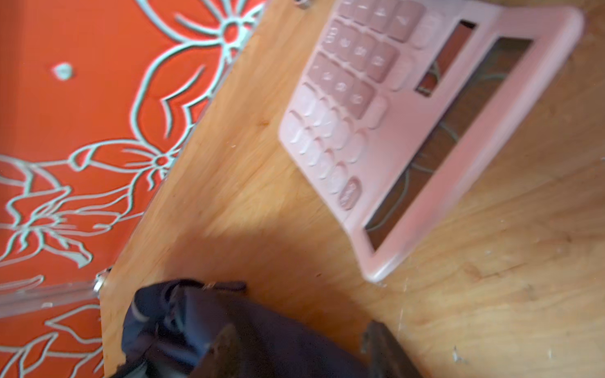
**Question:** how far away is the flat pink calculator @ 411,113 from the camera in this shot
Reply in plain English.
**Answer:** From where the picture was taken, the flat pink calculator @ 411,113 is about 5 inches away.

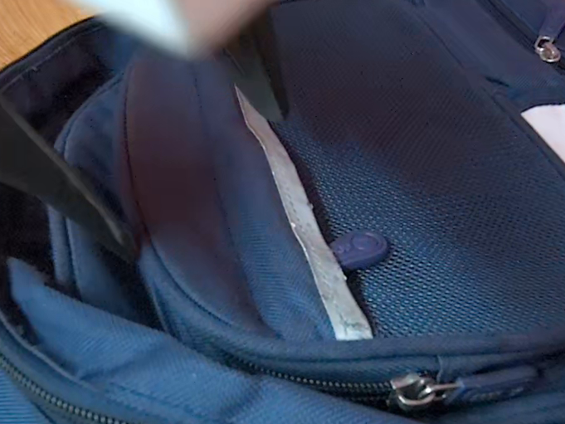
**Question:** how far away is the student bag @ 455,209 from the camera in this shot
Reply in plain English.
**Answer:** From where the picture was taken, the student bag @ 455,209 is about 7 inches away.

